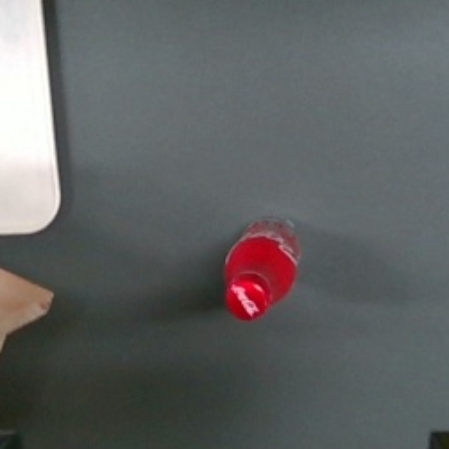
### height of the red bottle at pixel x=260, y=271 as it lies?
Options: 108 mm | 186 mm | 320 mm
186 mm

